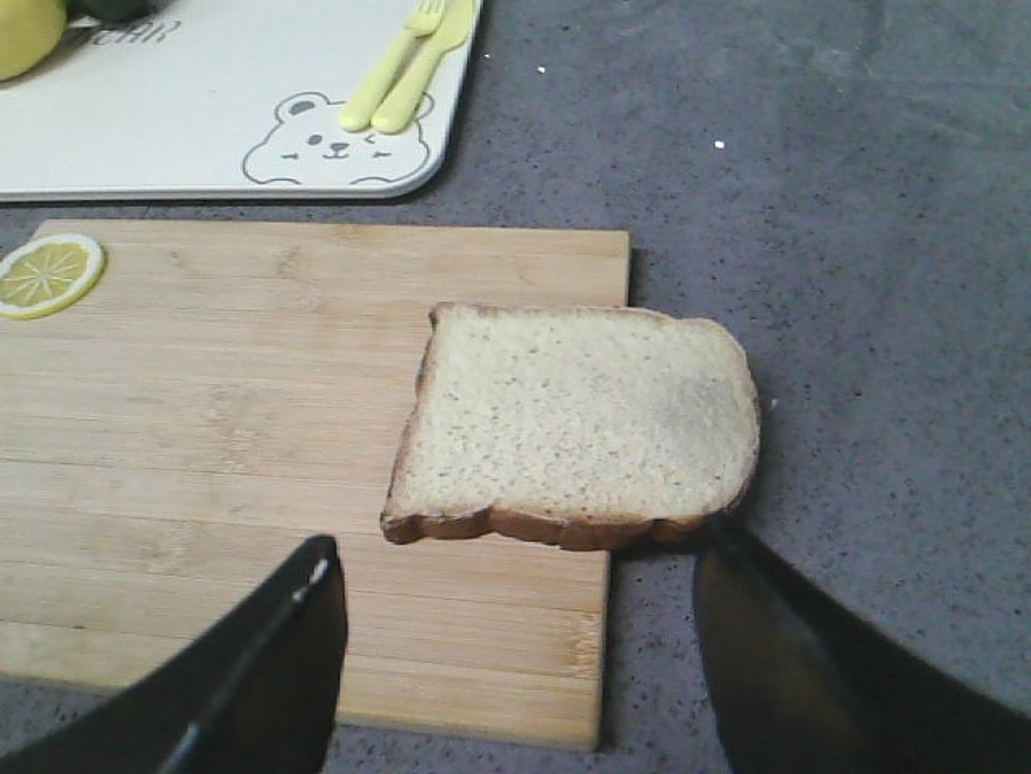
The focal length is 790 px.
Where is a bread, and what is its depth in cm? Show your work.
Location: (582, 428)
Edges: (410, 422), (757, 434)
Size in pixels = √((757 - 410)² + (434 - 422)²) = 347 px
Real size ≈ 13.5 cm
Depth = focal length · real size / size in pixels = 790 · 13.5 / 347 = 30.7 cm
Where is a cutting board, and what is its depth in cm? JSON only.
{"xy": [205, 415], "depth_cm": 35.0}
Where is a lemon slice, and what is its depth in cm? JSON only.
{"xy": [52, 270], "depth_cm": 41.0}
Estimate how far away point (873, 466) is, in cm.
32.0
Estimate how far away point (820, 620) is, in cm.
8.4
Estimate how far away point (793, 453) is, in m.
0.328
